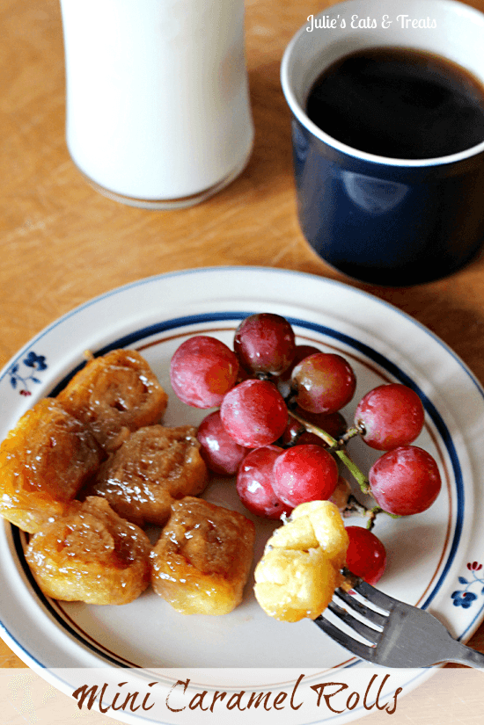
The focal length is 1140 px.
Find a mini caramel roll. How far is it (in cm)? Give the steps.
Position in the image: (91, 555)
Endpoints: (26, 548), (149, 563)
Apparent span = sqrt((149 - 26)^2 + (563 - 548)^2) = 124 px
True span ≈ 4.8 cm
Depth = focal length * true span / apparent span = 1140 * 4.8 / 124 = 44.1 cm
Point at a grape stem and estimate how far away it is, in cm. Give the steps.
Position in the image: (337, 449)
Endpoints: (293, 410), (369, 492)
Apparent span = sqrt((369 - 293)^2 + (492 - 410)^2) = 112 px
True span ≈ 4.4 cm
Depth = focal length * true span / apparent span = 1140 * 4.4 / 112 = 44.8 cm
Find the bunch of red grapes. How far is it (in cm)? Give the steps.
Position in the image: (302, 429)
Endpoints: (180, 347), (426, 508)
Apparent span = sqrt((426 - 180)^2 + (508 - 347)^2) = 294 px
True span ≈ 11.9 cm
Depth = focal length * true span / apparent span = 1140 * 11.9 / 294 = 46.1 cm
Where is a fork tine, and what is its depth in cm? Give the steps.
Position in the image: (346, 640)
Endpoints: (314, 619), (373, 658)
Apparent span = sqrt((373 - 314)^2 + (658 - 619)^2) = 71 px
True span ≈ 2.7 cm
Depth = focal length * true span / apparent span = 1140 * 2.7 / 71 = 43.4 cm
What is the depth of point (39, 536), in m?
0.450
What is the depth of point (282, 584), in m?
0.410
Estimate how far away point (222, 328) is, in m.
0.534
